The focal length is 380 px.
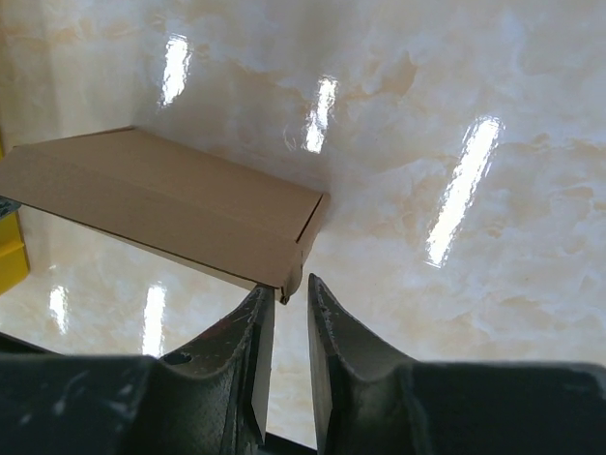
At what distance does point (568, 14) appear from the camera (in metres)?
0.172

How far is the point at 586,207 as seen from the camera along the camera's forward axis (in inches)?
7.84

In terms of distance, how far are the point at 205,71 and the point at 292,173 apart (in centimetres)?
7.5

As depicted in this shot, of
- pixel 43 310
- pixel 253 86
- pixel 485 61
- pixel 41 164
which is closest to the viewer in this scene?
pixel 41 164

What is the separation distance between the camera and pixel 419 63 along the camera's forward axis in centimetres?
19.1

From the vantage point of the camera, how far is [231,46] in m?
0.205

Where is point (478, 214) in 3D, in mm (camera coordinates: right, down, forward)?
(98, -7, 211)

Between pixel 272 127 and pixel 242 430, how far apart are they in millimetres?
179

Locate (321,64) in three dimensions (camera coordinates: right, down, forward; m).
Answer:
(0.010, -0.086, 0.200)

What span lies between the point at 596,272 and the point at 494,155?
9.0 cm

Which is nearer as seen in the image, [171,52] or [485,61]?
[485,61]

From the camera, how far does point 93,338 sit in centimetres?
30.5

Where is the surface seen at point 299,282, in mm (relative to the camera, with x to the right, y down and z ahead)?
(-2, 23, 158)

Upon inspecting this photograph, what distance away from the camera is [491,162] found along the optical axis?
0.657 ft

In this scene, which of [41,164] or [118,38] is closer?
[41,164]

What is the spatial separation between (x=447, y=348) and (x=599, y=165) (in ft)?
0.441

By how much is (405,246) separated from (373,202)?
3.3 centimetres

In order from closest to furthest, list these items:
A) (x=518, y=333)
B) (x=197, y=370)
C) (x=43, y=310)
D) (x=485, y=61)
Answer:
(x=197, y=370) → (x=485, y=61) → (x=518, y=333) → (x=43, y=310)

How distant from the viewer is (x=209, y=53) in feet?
0.686

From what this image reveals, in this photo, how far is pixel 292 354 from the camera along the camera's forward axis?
0.271m

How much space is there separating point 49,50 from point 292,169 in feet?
0.537

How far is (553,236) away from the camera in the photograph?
0.680 ft

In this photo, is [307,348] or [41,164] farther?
[307,348]
